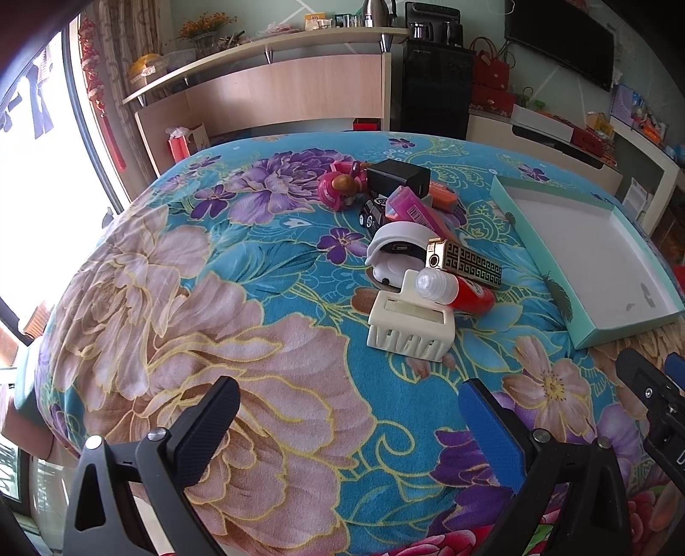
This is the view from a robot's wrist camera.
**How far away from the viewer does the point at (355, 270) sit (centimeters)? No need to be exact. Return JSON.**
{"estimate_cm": 21}

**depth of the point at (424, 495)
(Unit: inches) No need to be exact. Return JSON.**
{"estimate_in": 4}

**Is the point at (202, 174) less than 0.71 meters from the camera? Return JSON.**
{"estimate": true}

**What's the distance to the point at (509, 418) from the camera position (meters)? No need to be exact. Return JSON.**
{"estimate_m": 0.07}

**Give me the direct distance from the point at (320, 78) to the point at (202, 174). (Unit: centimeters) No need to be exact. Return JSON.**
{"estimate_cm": 117}

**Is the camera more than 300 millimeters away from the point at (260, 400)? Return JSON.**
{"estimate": false}

